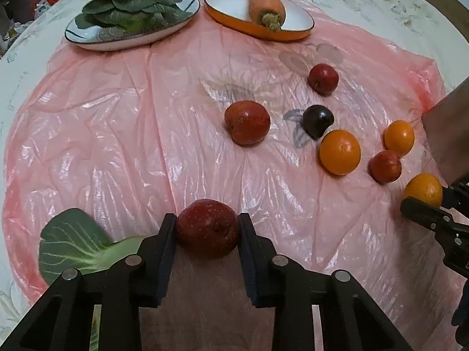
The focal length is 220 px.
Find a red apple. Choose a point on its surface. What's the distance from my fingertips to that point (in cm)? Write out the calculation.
Where the fingertips would meet: pixel (204, 220), depth ≈ 13.1 cm
Red apple: pixel (207, 233), depth ≈ 9.4 cm
Ahead = object depth − fingertip depth = 9.4 − 13.1 = -3.7 cm
Right of the fingertips ≈ 0.1 cm
Down from the fingertips ≈ -0.3 cm
Distance = √(ahead² + right² + down²) = √((-3.7)² + 0.1² + (-0.3)²) = 3.7 cm
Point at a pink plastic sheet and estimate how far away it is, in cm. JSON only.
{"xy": [120, 124], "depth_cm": 15.2}
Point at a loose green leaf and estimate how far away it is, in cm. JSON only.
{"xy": [76, 244], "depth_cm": 11.0}
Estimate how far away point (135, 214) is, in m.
0.13
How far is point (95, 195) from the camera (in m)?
0.13
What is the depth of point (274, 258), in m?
0.07
